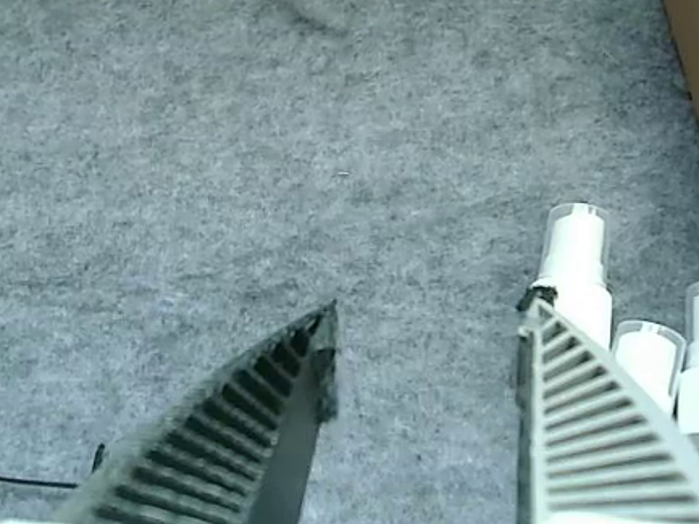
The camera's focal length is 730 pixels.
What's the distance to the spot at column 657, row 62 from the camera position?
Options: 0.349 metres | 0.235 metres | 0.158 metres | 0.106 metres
0.235 metres
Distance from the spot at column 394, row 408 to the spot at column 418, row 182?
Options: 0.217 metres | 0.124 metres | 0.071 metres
0.071 metres
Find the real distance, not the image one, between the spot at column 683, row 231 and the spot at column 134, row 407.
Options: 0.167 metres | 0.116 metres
0.167 metres
